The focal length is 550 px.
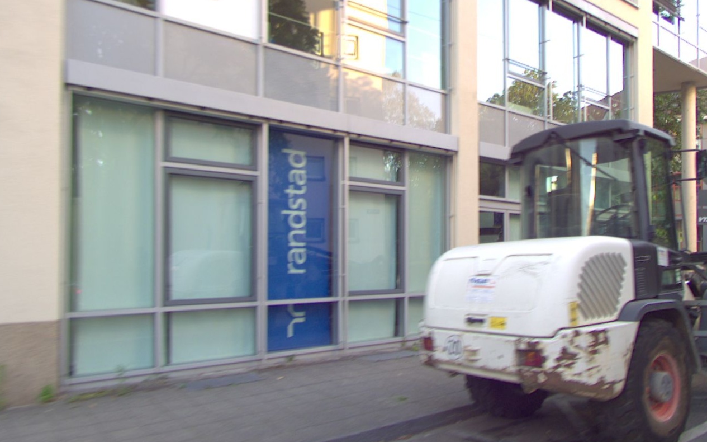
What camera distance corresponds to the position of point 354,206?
8.30 metres

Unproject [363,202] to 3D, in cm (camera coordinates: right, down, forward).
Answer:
(16, -25, 842)

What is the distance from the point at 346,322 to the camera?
7765mm

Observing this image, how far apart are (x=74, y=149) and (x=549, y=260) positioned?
17.6 feet

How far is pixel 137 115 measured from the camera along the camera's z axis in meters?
6.61

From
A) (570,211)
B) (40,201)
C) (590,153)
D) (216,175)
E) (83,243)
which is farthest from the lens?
(216,175)

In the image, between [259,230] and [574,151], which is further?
[259,230]

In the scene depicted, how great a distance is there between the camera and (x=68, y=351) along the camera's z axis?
5.85 metres

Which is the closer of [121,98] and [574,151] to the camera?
[574,151]

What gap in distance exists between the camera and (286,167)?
7.71m

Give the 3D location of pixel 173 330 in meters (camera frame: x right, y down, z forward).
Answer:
(-2.12, 1.26, 6.69)

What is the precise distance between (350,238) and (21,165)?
420 cm

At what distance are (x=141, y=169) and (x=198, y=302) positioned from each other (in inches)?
63.7

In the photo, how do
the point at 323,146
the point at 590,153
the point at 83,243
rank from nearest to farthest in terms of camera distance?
1. the point at 590,153
2. the point at 83,243
3. the point at 323,146

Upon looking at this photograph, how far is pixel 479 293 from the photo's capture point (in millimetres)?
4342

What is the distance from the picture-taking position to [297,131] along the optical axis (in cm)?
777

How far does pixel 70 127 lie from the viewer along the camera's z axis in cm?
596

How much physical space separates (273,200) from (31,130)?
288cm

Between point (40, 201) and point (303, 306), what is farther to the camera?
point (303, 306)

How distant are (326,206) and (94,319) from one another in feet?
10.8

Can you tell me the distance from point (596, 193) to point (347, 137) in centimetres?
364

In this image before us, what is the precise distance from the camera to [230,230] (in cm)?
716

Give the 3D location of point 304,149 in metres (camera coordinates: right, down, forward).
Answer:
(-0.67, -0.96, 7.92)
